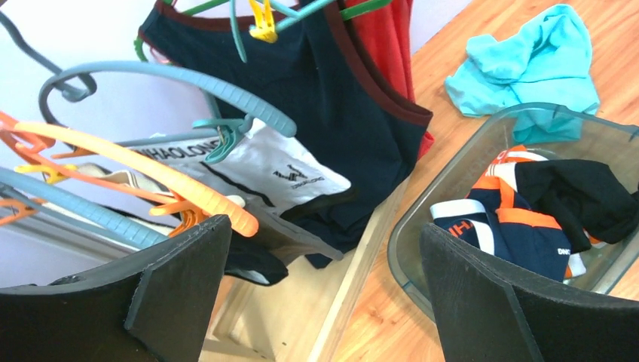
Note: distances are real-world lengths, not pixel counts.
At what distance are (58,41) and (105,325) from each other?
58.4 cm

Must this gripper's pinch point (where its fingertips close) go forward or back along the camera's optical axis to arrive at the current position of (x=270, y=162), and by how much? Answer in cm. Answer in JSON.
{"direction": "forward", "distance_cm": 19.4}

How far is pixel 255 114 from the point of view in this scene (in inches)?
8.86

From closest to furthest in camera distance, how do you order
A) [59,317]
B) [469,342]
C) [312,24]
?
[59,317] → [469,342] → [312,24]

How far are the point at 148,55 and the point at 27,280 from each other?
15.78 inches

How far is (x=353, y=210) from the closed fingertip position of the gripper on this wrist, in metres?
0.415

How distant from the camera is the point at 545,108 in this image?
0.498 m

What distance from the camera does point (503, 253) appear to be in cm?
40.8

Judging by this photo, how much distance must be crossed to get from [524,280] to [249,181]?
328 millimetres

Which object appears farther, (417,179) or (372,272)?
(417,179)

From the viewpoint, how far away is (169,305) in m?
0.094

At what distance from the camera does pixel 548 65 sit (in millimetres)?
582

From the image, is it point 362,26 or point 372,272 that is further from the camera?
point 372,272

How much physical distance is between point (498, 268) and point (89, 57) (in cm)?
62.3

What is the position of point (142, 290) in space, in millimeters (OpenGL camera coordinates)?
(-45, -26, -79)

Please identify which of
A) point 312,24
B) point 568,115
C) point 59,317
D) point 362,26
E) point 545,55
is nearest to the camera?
point 59,317

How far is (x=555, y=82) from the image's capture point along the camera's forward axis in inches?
22.08

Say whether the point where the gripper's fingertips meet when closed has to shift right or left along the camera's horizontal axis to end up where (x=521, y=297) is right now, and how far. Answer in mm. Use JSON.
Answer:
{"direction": "right", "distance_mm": 44}

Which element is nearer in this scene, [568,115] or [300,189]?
[300,189]

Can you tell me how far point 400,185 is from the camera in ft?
2.011

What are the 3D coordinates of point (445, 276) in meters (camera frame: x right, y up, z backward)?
(0.043, -0.032, -0.114)

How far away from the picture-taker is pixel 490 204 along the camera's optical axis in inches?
17.87

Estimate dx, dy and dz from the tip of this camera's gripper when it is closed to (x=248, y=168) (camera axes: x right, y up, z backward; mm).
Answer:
(-83, 36, -204)

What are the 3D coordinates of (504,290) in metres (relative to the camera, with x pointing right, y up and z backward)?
(0.043, -0.025, -0.077)

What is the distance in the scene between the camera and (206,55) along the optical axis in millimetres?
460

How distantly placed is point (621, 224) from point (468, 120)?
1.040ft

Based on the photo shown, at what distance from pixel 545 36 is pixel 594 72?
0.107 metres
